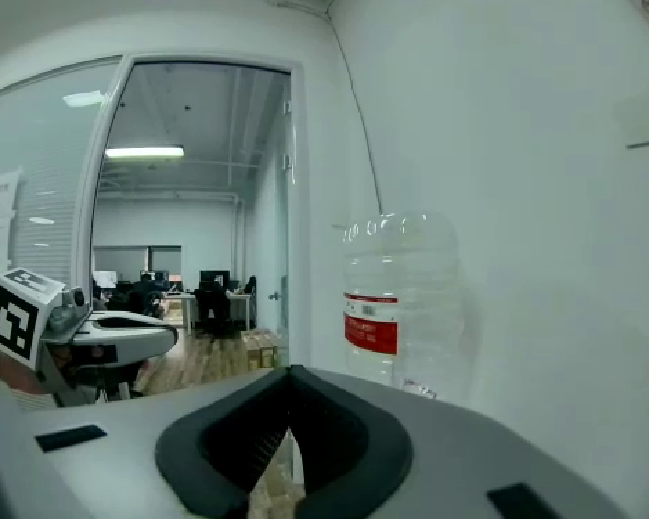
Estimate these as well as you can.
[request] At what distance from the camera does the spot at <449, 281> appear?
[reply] 36.7 centimeters
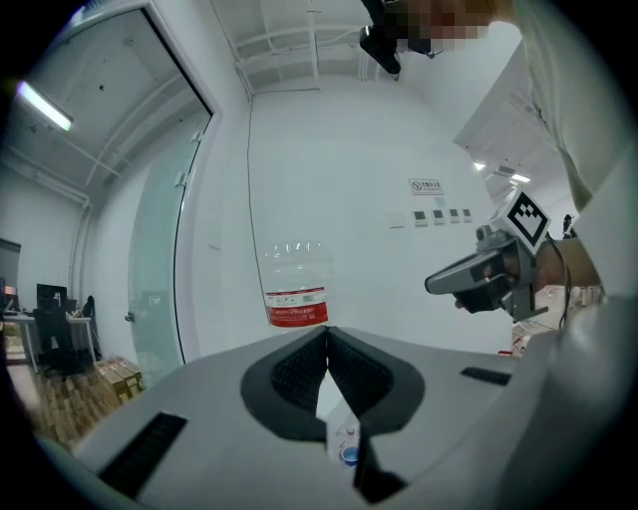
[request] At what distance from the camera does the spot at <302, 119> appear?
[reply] 94.5 centimeters
